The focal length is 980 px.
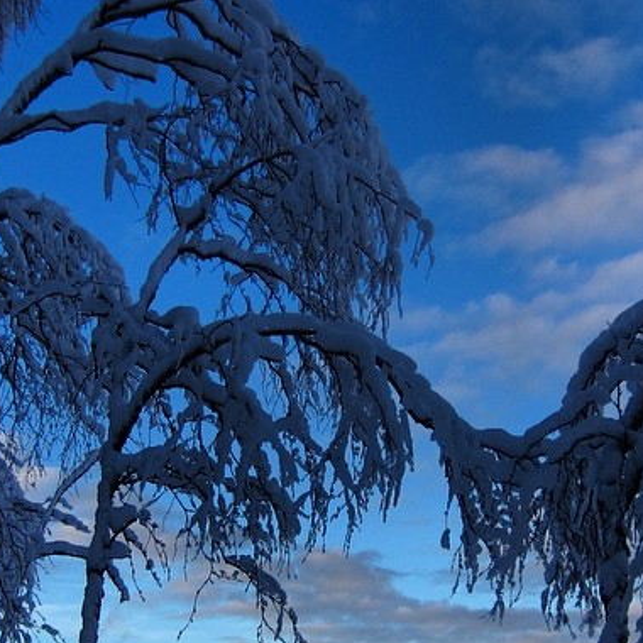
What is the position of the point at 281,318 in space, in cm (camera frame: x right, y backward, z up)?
(-20, -508, 1)

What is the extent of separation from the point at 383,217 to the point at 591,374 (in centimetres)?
167

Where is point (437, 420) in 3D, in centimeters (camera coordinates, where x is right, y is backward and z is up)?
(59, -492, -50)

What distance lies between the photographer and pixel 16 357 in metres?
6.71

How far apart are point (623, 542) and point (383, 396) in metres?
1.52

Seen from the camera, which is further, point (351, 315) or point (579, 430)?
point (351, 315)

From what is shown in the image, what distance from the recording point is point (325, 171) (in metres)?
5.04

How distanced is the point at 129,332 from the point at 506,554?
7.57 ft

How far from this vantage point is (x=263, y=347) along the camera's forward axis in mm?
4834

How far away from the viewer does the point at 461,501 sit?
4.84 m

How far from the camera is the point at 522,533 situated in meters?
4.81

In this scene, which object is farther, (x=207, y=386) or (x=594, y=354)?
(x=594, y=354)

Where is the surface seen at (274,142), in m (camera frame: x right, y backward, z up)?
(-0.25, -5.39, 0.96)

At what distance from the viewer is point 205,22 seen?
540cm

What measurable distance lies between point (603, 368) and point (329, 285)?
1.86 metres

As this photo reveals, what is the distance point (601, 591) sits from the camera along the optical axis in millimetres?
5017

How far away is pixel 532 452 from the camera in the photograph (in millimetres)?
5134

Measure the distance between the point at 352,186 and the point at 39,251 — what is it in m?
2.71

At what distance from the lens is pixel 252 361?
474cm

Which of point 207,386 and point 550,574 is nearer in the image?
point 207,386

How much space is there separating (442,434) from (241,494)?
1049mm
